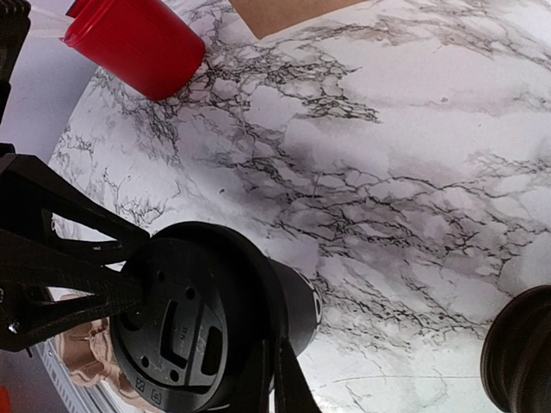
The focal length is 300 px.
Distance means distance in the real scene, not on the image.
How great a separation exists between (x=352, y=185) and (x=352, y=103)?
0.230ft

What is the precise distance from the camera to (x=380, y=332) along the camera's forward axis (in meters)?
0.174

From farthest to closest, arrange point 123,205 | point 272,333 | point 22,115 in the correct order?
1. point 22,115
2. point 123,205
3. point 272,333

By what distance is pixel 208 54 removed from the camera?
32.4 centimetres

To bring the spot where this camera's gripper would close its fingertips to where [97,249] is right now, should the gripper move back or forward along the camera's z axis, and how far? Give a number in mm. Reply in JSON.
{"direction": "forward", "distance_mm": 41}

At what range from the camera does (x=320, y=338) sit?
0.191 metres

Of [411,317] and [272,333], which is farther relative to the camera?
[411,317]

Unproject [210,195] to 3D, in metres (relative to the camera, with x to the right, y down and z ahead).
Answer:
(-0.052, -0.007, 0.265)

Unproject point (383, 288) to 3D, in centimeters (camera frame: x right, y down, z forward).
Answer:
(7.6, 5.6, 18.2)

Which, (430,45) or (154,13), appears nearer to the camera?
(430,45)

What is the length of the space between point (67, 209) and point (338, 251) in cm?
16.8

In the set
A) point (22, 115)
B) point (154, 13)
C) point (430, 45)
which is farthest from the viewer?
point (22, 115)

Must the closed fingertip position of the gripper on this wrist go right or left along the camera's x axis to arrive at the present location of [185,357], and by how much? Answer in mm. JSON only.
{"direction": "left", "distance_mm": 32}

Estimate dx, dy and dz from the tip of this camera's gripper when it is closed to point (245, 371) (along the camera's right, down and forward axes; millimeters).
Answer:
(-7, -5, -20)

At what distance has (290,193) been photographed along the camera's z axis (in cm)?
23.0

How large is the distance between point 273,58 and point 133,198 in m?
0.215

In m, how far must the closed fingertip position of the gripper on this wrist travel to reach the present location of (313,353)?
0.114

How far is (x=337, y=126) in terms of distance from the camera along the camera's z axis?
0.226m

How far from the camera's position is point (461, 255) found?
6.43 inches

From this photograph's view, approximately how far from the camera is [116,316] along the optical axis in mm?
121

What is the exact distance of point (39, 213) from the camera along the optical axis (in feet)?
0.375

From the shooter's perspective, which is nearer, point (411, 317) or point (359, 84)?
point (411, 317)

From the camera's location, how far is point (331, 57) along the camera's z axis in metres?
0.246

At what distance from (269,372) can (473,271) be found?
0.155m

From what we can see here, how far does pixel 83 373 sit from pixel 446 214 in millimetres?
363

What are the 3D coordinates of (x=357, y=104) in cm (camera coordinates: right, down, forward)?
(7.2, -8.0, 22.3)

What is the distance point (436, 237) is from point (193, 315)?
0.519 feet
